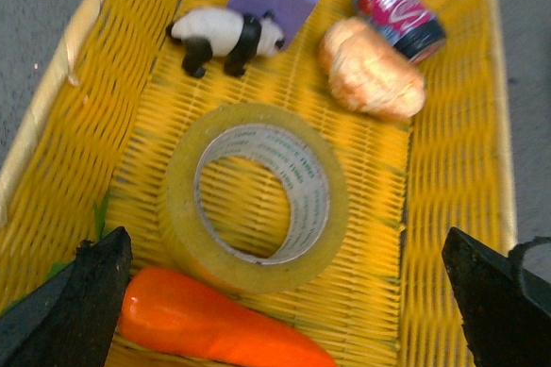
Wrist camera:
Q1. What's the along-axis gap between the gripper tips and the basket at pixel (115, 101)?
A1. approx. 14.8 centimeters

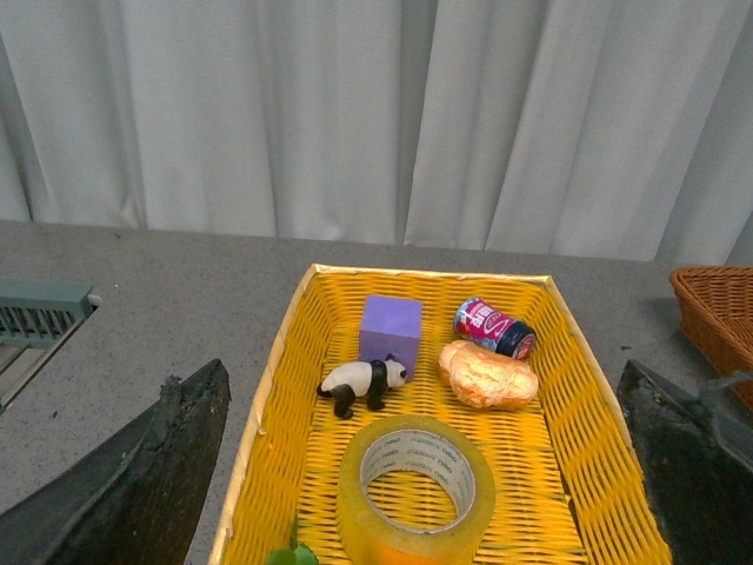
Q2. What's the along-axis gap between the gripper tips and the yellow tray at pixel (560, 456)?
A2. approx. 20.3 centimeters

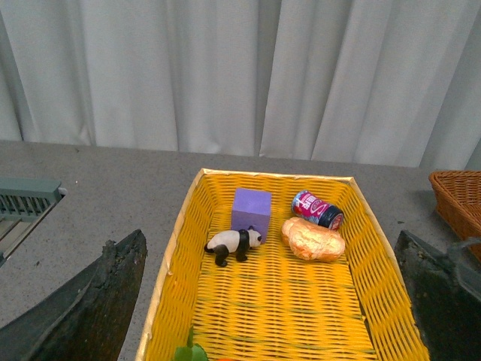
Q3. What's the along-axis gap between the gripper tips and the golden-brown bread roll at pixel (311, 241)?
A3. approx. 24.9 centimeters

